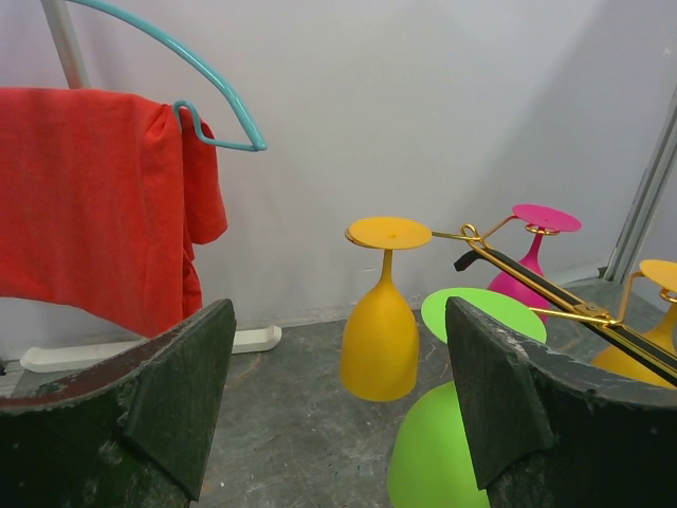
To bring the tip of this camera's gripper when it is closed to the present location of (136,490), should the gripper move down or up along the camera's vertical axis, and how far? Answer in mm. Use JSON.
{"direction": "down", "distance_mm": 26}

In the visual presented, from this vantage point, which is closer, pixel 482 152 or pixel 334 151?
pixel 334 151

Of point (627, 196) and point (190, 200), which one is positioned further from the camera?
point (627, 196)

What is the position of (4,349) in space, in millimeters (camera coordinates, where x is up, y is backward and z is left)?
(-146, -618, 515)

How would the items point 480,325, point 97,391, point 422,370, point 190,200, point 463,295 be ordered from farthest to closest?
point 422,370 → point 190,200 → point 463,295 → point 480,325 → point 97,391

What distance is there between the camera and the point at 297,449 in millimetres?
500

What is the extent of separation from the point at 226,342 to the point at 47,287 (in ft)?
1.42

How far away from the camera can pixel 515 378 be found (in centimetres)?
8.8

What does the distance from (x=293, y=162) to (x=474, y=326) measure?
1.683 ft

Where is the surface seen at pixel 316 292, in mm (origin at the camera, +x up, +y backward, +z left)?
(-67, -703, 48)

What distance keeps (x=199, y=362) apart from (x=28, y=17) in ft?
1.77

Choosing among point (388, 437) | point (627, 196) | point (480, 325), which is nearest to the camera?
point (480, 325)

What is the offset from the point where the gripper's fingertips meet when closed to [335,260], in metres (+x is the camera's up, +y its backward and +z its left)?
(0.007, -0.535, 0.013)

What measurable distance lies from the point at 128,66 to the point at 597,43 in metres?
0.68

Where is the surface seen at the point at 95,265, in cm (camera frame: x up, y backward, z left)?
(-1.2, -40.9, 24.9)

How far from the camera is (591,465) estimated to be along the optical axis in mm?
62

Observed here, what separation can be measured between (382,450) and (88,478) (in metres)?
0.49

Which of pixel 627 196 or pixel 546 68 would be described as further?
pixel 627 196

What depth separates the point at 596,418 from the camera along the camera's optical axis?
2.38 inches

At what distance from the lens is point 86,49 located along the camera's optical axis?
1.557 ft

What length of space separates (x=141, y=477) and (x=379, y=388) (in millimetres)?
339

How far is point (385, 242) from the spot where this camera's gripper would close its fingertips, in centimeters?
21.7

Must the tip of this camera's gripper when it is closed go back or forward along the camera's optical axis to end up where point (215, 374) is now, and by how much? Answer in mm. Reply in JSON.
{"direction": "back", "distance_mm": 25}

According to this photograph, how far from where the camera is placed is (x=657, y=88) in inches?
28.34

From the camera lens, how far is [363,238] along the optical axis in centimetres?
36.5

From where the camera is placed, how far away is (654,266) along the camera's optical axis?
352 millimetres

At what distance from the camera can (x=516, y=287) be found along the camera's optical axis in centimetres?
48.4
